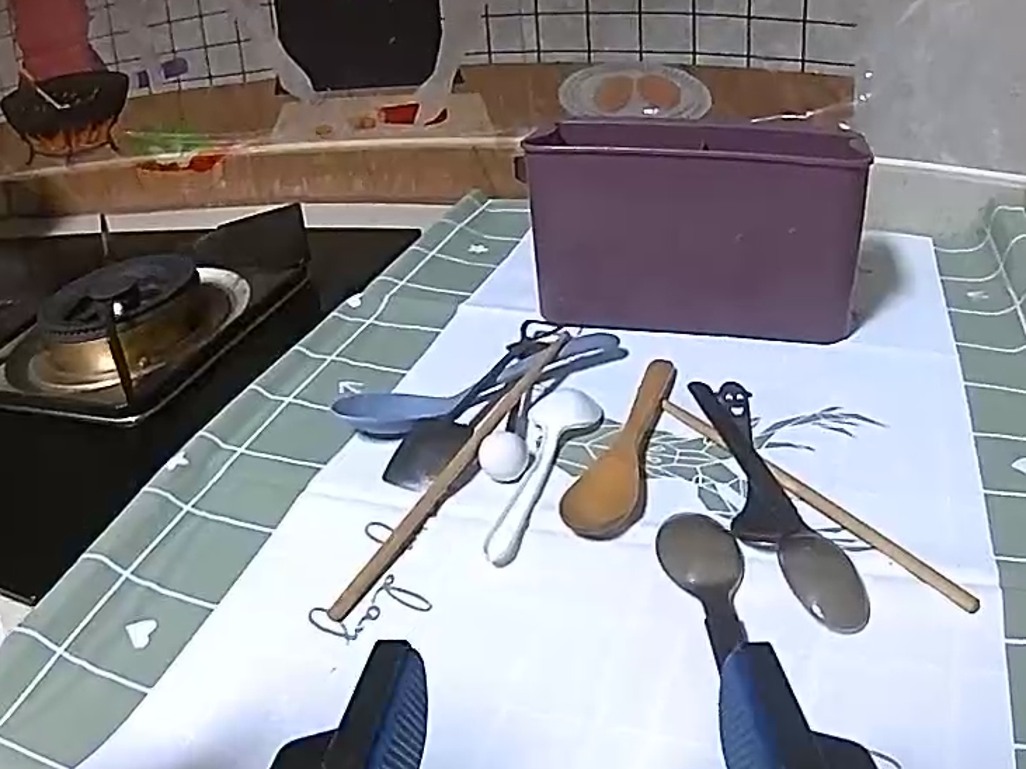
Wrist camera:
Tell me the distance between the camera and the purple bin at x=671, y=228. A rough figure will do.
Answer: 18 inches
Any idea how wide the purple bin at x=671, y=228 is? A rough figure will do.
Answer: 7 inches
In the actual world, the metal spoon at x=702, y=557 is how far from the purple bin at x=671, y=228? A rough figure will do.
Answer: 8 inches
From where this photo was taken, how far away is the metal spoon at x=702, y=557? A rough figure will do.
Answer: 13 inches
